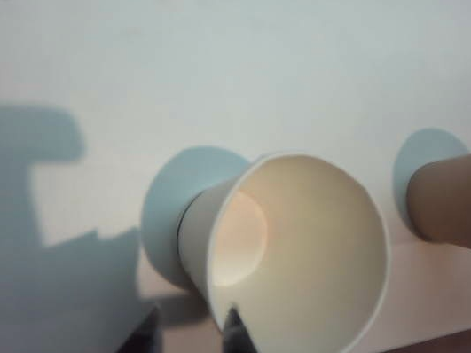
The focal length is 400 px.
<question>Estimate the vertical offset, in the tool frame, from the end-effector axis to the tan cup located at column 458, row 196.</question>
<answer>Move the gripper 4.5 centimeters down.</answer>
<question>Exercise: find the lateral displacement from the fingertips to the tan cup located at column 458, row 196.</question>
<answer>It comes to 13.1 centimeters right.</answer>
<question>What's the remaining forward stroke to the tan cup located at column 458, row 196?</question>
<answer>12.2 centimeters more.</answer>
